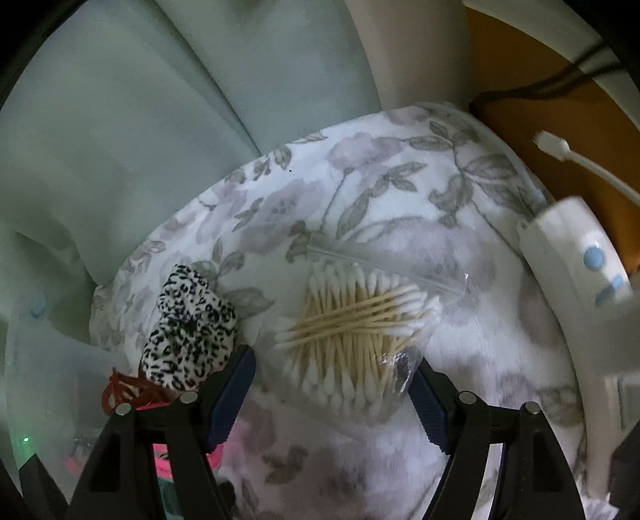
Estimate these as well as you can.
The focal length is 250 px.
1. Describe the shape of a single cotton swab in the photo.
A thin, straight stick with rounded tips
2. Let me know the depth of the scrunchie at <188, 332>. Use cm.
14.7 centimetres
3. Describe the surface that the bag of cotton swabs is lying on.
It is lying on a white fabric surface with a grey floral and leaf print.
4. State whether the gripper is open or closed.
The gripper is open, with its two jaws spread well apart.
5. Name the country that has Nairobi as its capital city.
Nairobi is the capital city of Kenya.
6. What's the 3D distance the scrunchie at <188, 332> to the point at <279, 432> in cm?
8.8 centimetres
